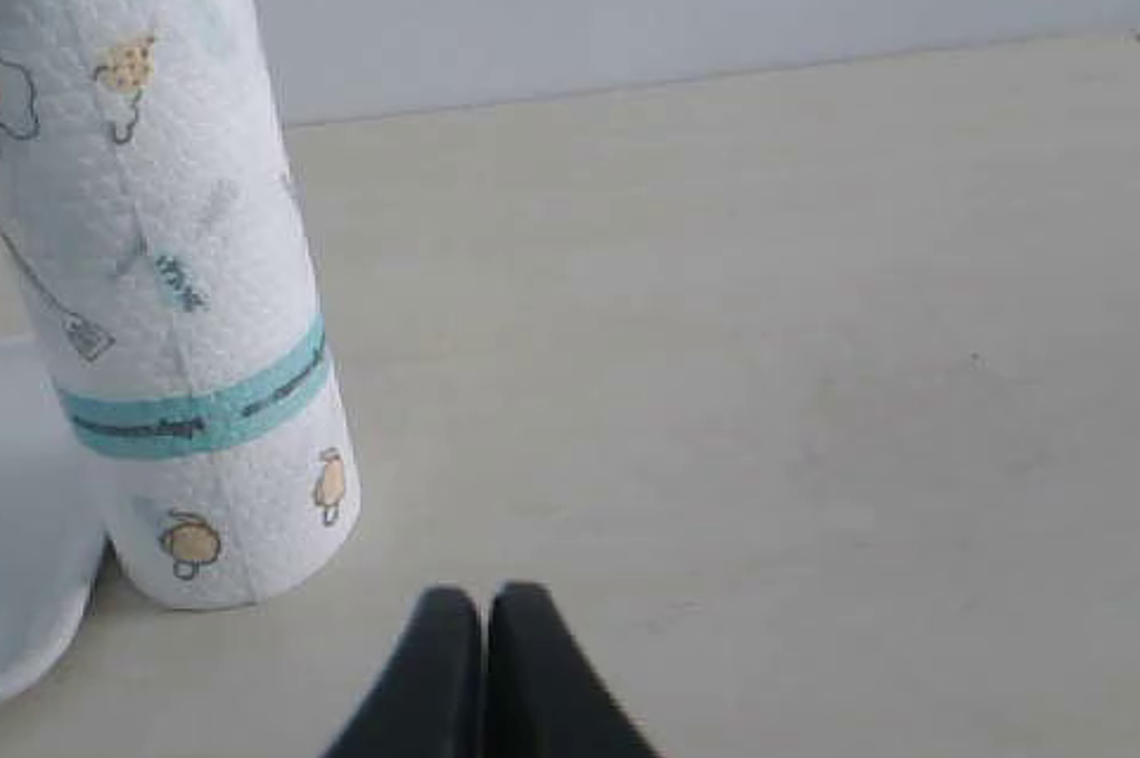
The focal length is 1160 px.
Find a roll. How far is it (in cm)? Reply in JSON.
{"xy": [141, 216], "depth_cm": 29.8}
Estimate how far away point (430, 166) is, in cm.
63.0
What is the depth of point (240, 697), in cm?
34.3
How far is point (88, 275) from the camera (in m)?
0.31
